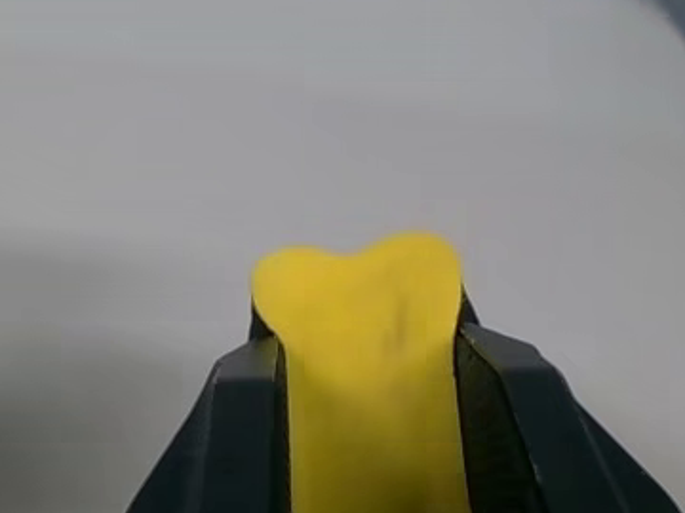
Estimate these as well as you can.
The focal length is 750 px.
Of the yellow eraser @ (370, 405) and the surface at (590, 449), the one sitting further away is the yellow eraser @ (370, 405).
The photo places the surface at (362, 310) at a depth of 0.099 m.
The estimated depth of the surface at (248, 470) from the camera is 0.066 m.
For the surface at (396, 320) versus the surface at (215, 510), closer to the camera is the surface at (215, 510).
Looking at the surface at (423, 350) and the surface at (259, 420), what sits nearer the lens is the surface at (259, 420).
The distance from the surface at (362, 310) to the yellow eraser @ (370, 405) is 0.013 m.
